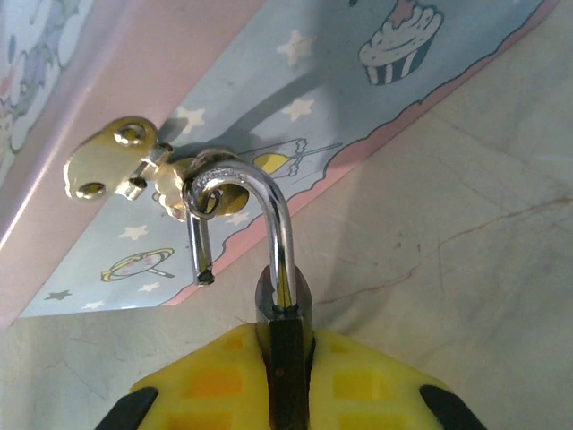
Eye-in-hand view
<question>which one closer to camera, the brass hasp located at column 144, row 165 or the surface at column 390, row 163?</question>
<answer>The brass hasp located at column 144, row 165 is nearer.</answer>
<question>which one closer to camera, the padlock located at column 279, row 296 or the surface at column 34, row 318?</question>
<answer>The padlock located at column 279, row 296 is nearer.</answer>
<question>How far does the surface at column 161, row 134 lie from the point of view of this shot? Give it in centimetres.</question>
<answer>Estimated at 6.5 cm.</answer>
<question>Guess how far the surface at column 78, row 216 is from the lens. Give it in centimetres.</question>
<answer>The camera is 7.3 cm from the surface at column 78, row 216.</answer>
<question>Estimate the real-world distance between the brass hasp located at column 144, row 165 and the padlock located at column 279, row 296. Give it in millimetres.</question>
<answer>Close to 39 mm.</answer>
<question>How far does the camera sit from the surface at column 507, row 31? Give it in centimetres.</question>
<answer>About 7.7 cm.</answer>
